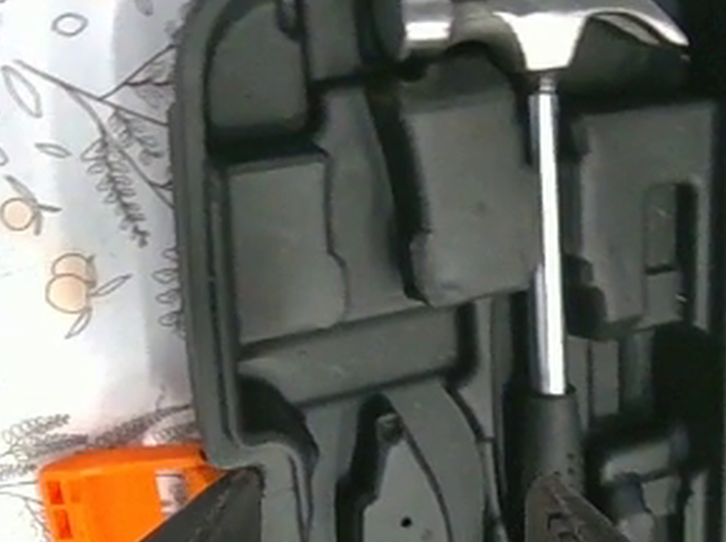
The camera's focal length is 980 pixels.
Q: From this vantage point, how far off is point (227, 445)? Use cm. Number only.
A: 20.7
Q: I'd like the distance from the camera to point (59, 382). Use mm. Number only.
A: 225
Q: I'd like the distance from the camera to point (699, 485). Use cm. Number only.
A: 26.8
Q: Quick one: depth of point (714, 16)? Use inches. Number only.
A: 9.4
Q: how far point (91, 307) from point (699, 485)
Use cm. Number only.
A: 17.1
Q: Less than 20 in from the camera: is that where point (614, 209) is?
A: yep
